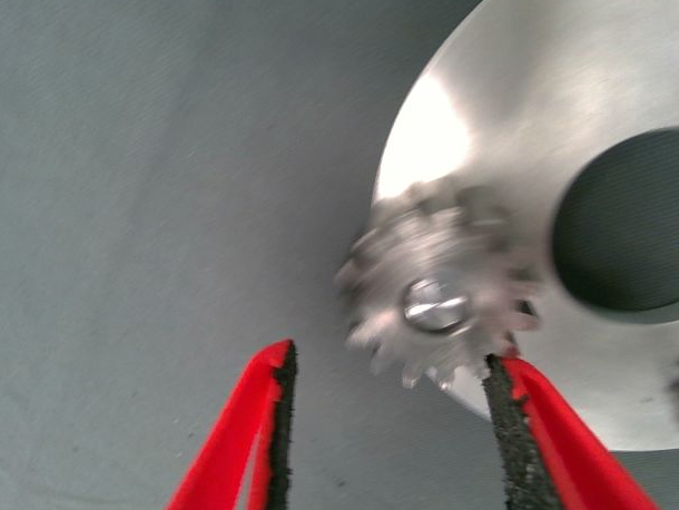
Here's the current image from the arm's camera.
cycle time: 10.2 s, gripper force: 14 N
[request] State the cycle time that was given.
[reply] The cycle time given is 10.2 s.
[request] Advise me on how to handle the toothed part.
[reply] Grip it gently on opposite sides and keep it level so that its teeth aren't damaged or snagged.
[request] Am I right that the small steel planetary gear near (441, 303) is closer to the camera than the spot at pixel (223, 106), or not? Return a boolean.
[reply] True
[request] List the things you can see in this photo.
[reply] A toothed metal gear, a shiny metal plate with a round hole, a dark grey surface and two red-and-black gripper fingers are in view.
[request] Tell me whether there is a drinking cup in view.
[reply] No, there is no drinking cup in view.
